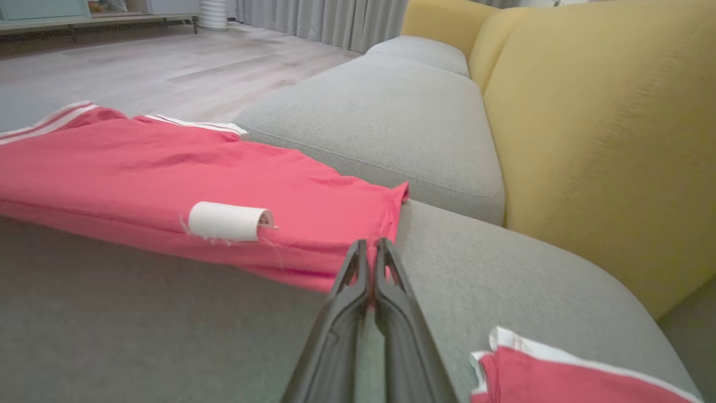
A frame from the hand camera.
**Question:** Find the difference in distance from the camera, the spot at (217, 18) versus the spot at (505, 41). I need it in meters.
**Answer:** 1.600

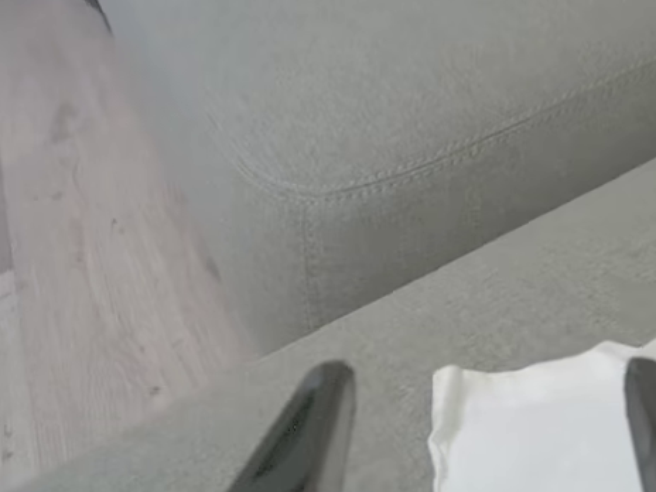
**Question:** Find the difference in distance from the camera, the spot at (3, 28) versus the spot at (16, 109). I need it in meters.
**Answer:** 0.337

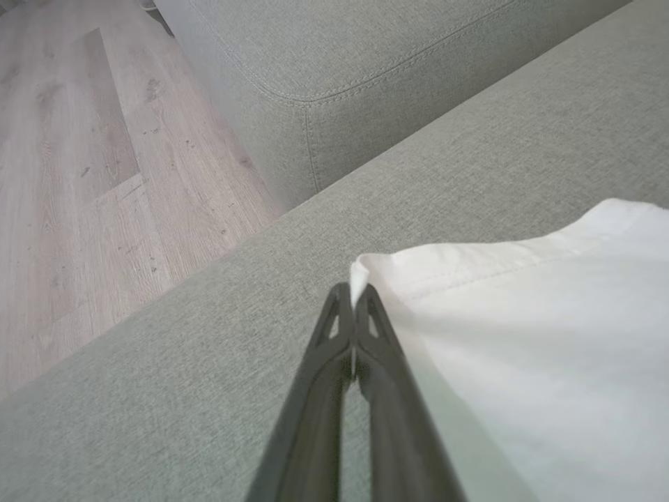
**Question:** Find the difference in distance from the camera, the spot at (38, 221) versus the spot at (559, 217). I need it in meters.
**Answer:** 0.761

